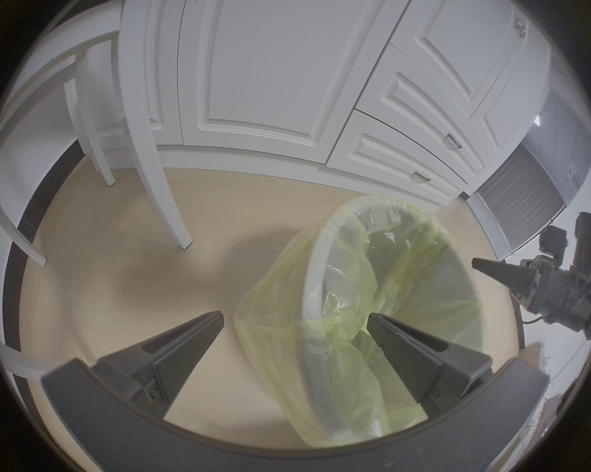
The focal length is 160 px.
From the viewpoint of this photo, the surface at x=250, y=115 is 30.4 centimetres away.
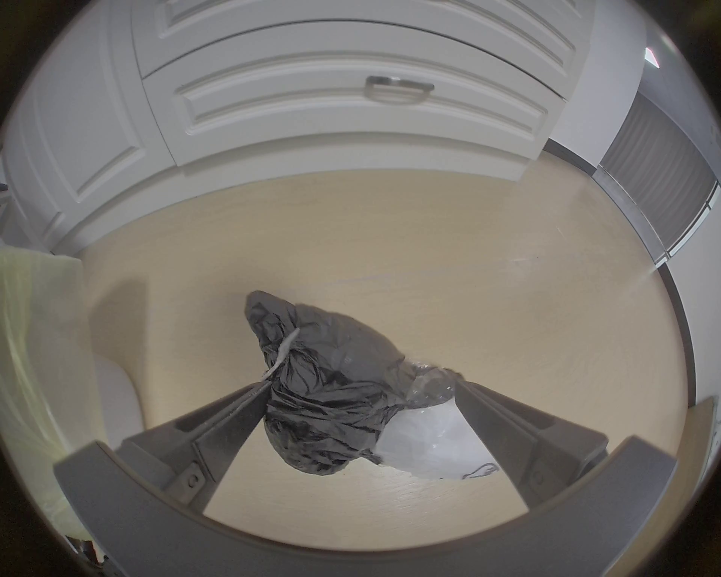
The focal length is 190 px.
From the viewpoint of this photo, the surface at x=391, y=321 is 20.5 centimetres away.
